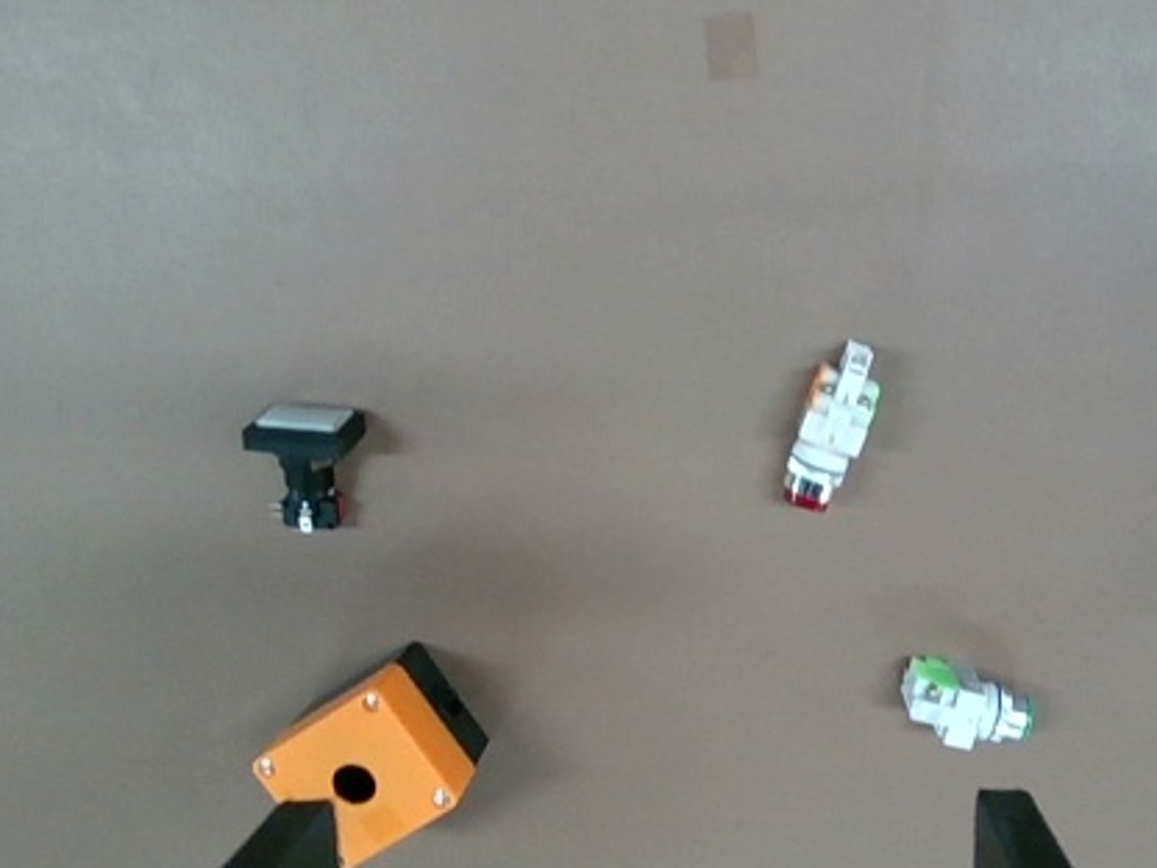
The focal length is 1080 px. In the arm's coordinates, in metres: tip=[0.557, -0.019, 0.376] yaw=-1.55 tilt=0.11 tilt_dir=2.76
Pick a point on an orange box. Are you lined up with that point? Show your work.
Orange box: pixel (385, 749)
Going straight down, the gripper lands at: (745, 392)
Error right in the image ≈ -0.172 m
Error up in the image ≈ -0.159 m
Image right, in the arm's axes = (cos(yaw), sin(yaw)) = (cos(-1.55), sin(-1.55)) = (0.021, -1.000)
Image up, in the arm's axes = (-sin(yaw), cos(yaw)) = (1.000, 0.021)
Move = error right * image right + error up * image up = -0.172 * (0.021, -1.000) + (-0.159) * (1.000, 0.021) = (-0.163, 0.169) m
New position = tip + move = (0.557, -0.019) + (-0.163, 0.169) = (0.394, 0.150) m
Distance to move = sqrt((-0.163)^2 + 0.169^2) = 0.235 m
Lined up (within 0.02 m)? 0.235 >= 0.02, so no
